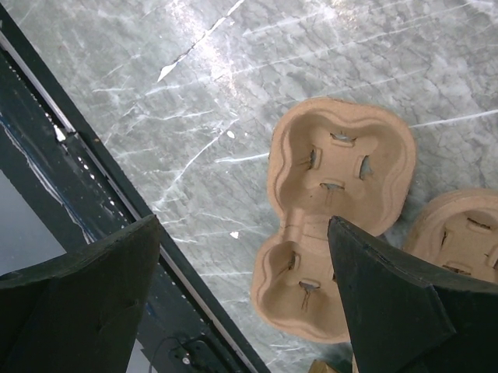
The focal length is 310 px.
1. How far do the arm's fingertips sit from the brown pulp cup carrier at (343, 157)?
~150 mm
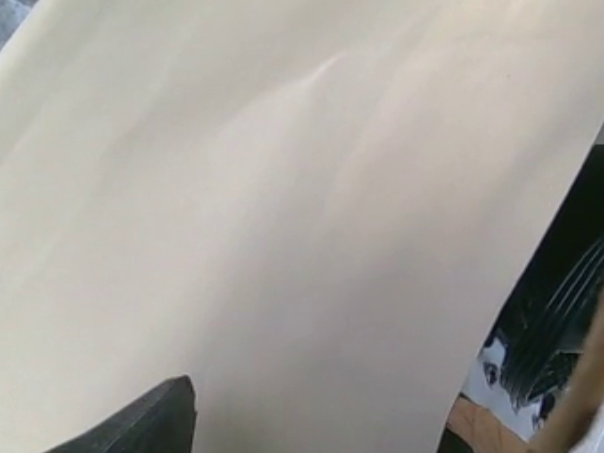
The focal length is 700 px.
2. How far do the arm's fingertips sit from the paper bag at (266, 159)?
~67 mm
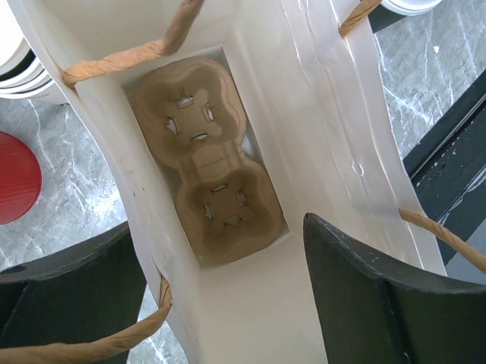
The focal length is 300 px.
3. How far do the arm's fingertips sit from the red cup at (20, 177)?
~262 mm
